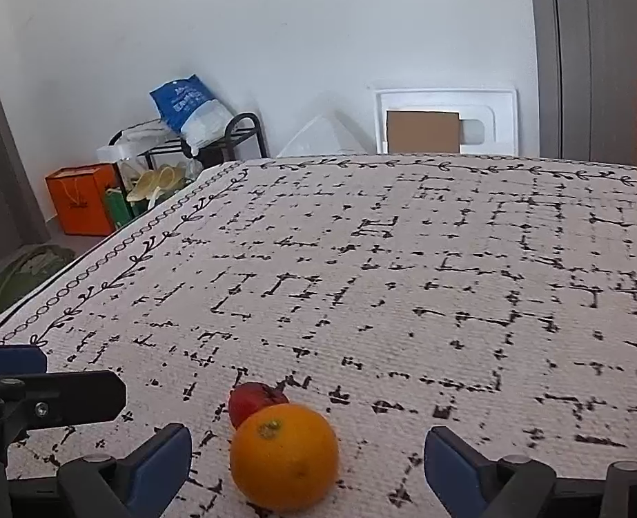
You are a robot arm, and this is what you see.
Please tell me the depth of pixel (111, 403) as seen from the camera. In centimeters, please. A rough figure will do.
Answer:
About 17 centimeters.
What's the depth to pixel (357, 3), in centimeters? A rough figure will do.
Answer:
The camera is 154 centimeters from pixel (357, 3).
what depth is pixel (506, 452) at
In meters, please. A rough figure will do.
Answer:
0.17 meters or so.
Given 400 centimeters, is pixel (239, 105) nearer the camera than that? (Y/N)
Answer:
Y
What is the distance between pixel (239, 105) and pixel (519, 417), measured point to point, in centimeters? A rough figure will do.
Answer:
Around 188 centimeters.
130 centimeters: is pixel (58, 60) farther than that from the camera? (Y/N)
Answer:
Y
